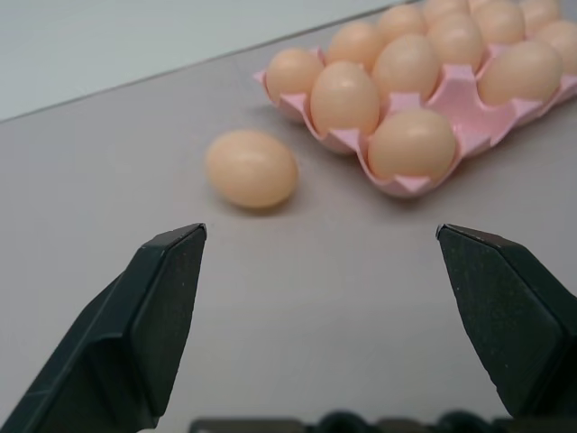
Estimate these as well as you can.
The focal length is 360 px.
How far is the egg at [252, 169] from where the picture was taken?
~169 mm.
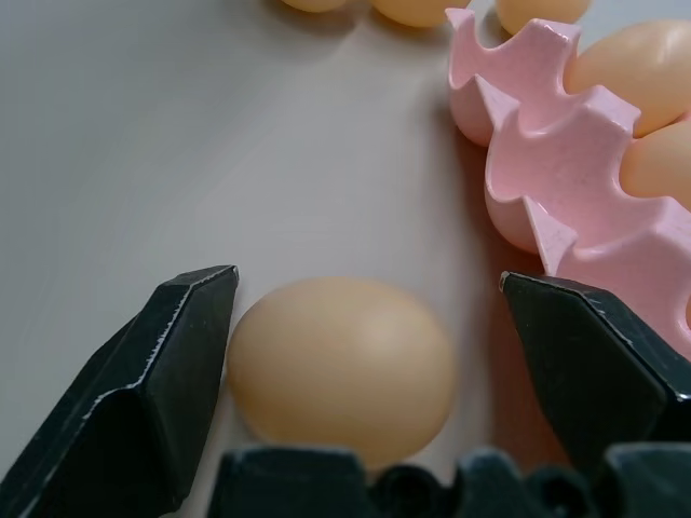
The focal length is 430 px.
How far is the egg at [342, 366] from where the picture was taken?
~73 mm.
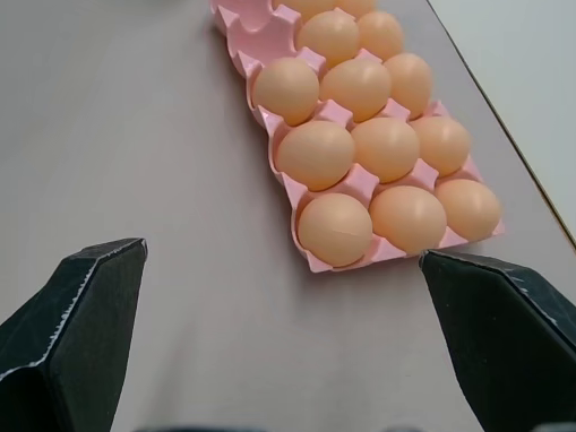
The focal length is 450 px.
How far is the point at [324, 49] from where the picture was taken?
~295 mm.
